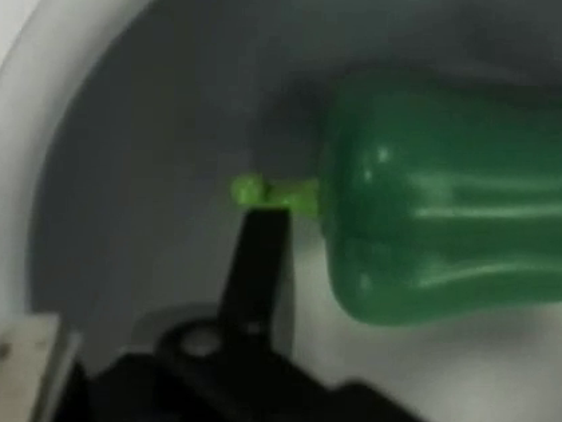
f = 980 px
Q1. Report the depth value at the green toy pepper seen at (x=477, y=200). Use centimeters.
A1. 13.7 centimeters

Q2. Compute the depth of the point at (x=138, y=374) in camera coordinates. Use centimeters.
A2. 11.9 centimeters

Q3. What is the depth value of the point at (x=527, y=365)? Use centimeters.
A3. 17.2 centimeters

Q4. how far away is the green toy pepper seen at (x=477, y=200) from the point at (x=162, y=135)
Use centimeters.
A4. 4.7 centimeters

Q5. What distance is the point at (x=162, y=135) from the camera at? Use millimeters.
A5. 148 millimeters

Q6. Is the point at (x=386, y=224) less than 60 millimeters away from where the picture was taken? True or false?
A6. false

